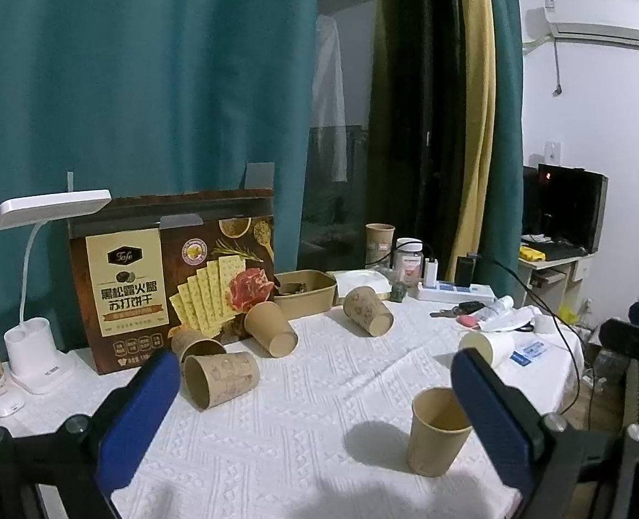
**Question:** Tell me the depth offset from the brown paper cup seen at (436,432) to the power strip seen at (455,291). A rough figure will do. Use a full sentence.
**Answer:** Taking the brown paper cup seen at (436,432) as the reference, the power strip seen at (455,291) is farther away by 48 cm.

**Question:** At what distance from the camera does the white desk lamp seen at (53,207) appear? A rough figure will do. Use a full sentence.
**Answer:** The white desk lamp seen at (53,207) appears at a camera distance of 26 cm.

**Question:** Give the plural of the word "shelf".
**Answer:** Shelves

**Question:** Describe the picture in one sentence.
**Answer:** Two dark gripper jaws reach toward a table with a white cloth, which holds several paper cups, a brown food box, a white lamp and assorted clutter in front of teal curtains.

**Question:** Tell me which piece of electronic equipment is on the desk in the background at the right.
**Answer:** A black monitor is on the desk.

**Question:** Is it the brown tray seen at (308,297) or the jar seen at (409,260) that's closer to the camera? Use a full sentence.
**Answer:** From the camera's viewpoint, the closer of the brown tray seen at (308,297) and the jar seen at (409,260) is the brown tray.

**Question:** Depth order question: does the point at (491,204) come after the cracker box seen at (176,284) going away from the camera?
**Answer:** yep

